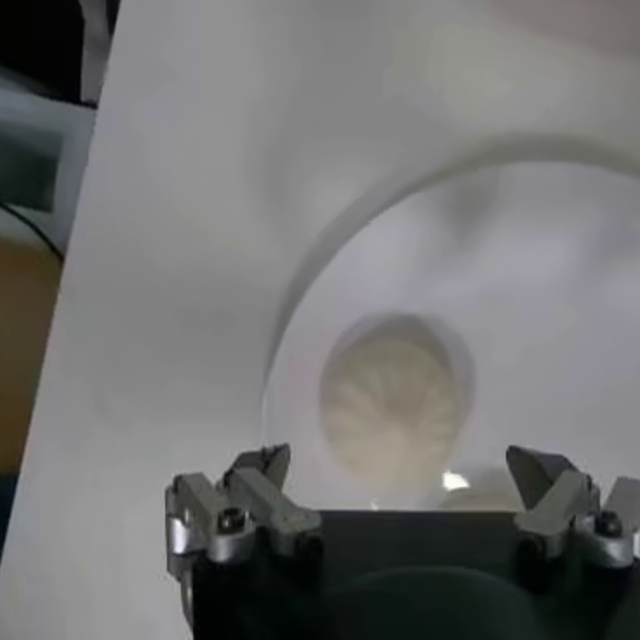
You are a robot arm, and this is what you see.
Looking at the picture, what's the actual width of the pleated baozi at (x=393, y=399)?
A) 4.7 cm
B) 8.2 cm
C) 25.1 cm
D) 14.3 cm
B) 8.2 cm
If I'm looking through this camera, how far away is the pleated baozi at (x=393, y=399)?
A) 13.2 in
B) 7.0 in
A) 13.2 in
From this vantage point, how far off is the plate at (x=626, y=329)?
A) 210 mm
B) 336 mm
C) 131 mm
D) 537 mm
B) 336 mm
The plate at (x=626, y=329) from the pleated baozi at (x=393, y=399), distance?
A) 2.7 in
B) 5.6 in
B) 5.6 in
